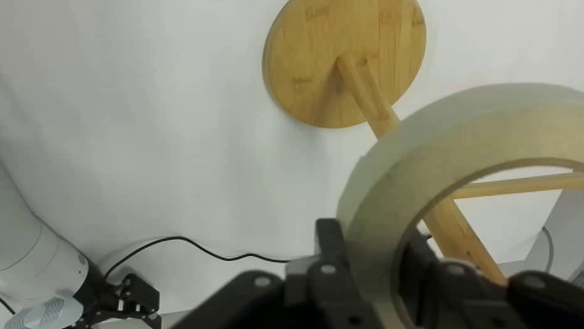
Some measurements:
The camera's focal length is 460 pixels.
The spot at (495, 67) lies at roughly 52.0 cm from the camera.
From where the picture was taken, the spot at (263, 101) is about 49.0 cm away.
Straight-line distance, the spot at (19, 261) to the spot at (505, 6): 57.3 cm.
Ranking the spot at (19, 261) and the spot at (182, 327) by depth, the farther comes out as the spot at (19, 261).
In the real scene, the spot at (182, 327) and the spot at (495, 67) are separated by 50.7 cm, point to point.
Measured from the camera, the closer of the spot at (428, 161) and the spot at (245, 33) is the spot at (428, 161).
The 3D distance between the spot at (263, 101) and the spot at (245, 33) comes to 7.7 cm.
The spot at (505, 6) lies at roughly 47.6 cm from the camera.
